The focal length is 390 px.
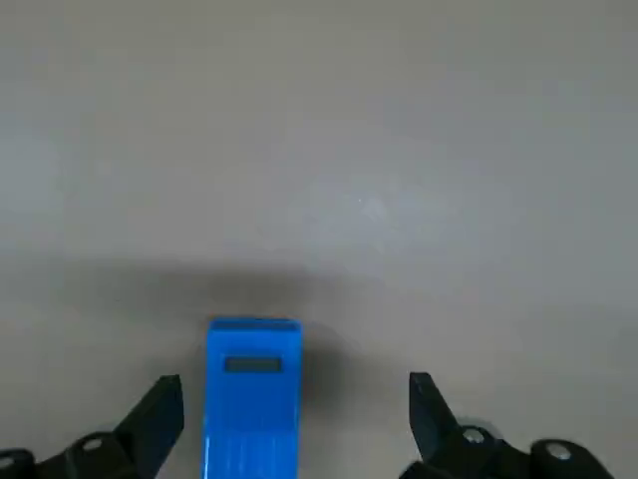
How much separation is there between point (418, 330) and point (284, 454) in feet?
0.349

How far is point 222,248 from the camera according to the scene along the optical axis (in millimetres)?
240

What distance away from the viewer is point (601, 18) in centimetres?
25.2

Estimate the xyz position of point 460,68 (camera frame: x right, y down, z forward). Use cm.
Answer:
(9.0, -11.2, 24.8)

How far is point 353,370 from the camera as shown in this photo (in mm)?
241

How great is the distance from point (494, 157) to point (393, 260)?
3.70 inches

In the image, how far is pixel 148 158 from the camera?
240 mm

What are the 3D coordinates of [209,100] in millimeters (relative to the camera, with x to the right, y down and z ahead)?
(-69, -89, 242)

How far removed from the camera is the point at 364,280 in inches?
9.54

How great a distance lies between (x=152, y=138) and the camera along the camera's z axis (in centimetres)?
24.0

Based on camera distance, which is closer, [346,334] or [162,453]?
[162,453]

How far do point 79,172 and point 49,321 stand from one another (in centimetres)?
9.4

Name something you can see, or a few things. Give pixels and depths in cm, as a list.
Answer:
- blue eraser (253, 394): 21.0 cm

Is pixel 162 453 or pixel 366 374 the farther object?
pixel 366 374

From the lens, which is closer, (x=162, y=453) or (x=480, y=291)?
(x=162, y=453)

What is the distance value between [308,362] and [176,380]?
0.114 m

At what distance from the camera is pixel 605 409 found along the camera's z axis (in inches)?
9.67

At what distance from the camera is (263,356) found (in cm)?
21.0
